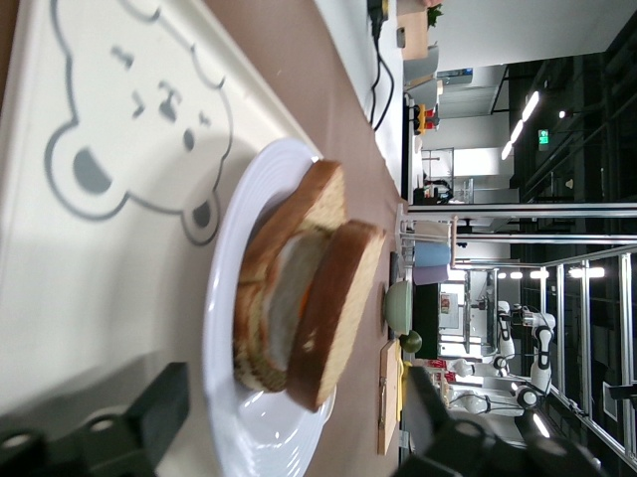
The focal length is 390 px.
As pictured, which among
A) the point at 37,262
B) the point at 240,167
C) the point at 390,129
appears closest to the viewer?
the point at 37,262

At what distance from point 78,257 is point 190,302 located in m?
0.07

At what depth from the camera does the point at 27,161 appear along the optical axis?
11.7cm

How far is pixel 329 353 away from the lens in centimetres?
18.6

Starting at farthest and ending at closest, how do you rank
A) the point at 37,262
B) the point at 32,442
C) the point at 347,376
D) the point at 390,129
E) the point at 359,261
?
1. the point at 390,129
2. the point at 347,376
3. the point at 359,261
4. the point at 37,262
5. the point at 32,442

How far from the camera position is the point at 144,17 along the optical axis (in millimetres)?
163

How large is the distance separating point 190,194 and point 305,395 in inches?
4.68

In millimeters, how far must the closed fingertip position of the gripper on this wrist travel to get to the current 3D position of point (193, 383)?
66

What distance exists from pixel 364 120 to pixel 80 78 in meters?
0.60

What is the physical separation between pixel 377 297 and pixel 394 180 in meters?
0.50

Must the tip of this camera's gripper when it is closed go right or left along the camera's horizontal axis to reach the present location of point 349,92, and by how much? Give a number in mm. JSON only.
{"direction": "right", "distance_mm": 52}

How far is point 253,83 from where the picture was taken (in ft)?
0.82

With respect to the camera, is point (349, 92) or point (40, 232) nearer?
point (40, 232)

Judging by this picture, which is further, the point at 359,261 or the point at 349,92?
the point at 349,92

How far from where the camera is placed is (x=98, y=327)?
0.14m

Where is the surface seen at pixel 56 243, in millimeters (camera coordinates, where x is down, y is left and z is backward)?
(0, 88, -126)

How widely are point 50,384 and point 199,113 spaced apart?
141mm

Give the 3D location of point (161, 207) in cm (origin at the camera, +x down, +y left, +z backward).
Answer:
(-1.6, 7.3, -17.6)

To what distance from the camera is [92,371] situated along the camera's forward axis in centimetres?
13.9

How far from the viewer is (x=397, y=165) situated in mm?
1282

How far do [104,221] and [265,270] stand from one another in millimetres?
90

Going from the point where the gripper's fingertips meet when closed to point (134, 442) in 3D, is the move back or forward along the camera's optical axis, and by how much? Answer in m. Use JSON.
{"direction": "back", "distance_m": 0.059}

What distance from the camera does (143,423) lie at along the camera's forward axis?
0.377 ft

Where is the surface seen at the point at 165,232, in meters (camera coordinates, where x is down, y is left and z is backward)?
(-0.005, 0.072, -0.179)

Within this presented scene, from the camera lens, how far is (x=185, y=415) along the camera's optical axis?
5.87 inches

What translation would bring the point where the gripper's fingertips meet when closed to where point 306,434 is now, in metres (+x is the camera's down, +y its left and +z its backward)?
(0.088, 0.002, -0.137)

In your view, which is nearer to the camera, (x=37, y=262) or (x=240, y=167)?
(x=37, y=262)
